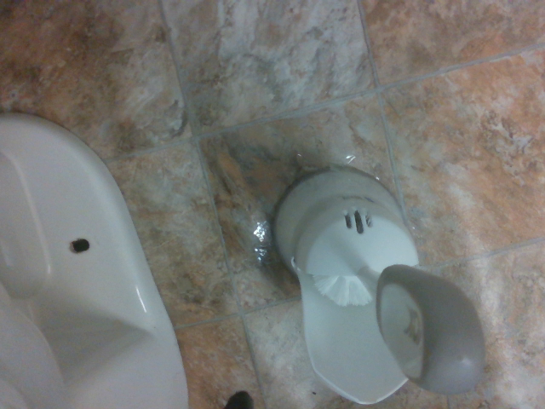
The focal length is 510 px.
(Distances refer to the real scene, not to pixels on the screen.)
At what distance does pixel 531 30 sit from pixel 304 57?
22.4 cm

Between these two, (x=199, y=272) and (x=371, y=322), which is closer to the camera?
(x=371, y=322)

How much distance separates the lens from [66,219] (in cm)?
52.4

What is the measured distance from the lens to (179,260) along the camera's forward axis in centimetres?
54.3

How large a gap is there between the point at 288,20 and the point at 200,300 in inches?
11.80

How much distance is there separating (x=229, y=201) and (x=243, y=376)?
0.189 meters

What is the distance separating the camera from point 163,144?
529 mm

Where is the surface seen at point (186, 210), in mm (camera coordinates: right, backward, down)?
(-90, -537, 13)

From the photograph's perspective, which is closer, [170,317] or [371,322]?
[371,322]

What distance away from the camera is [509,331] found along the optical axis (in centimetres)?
54.8

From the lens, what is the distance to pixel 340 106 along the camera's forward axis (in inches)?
20.56

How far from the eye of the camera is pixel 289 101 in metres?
0.523

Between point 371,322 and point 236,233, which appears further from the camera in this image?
point 236,233

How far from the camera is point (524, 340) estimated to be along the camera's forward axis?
0.549 meters

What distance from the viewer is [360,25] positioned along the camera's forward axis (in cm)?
51.3

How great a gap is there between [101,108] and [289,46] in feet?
0.654

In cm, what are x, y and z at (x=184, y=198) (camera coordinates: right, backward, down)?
(-9.2, -53.5, 0.0)
